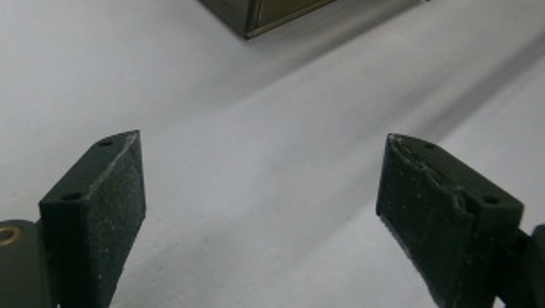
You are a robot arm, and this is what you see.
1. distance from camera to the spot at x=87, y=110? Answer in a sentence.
The distance between the camera and the spot at x=87, y=110 comes out to 6.2 in.
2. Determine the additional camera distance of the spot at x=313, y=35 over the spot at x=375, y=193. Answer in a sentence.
The spot at x=313, y=35 is farther from the camera than the spot at x=375, y=193 by 2.0 in.
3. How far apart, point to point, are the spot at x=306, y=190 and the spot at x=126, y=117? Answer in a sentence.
The 3D distance between the spot at x=306, y=190 and the spot at x=126, y=117 comes to 3.2 in.
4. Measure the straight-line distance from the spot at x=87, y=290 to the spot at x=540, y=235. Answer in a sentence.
A straight line from the spot at x=87, y=290 to the spot at x=540, y=235 would be 3.3 in long.
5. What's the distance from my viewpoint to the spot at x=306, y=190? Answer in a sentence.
The camera is separated from the spot at x=306, y=190 by 6.2 in.
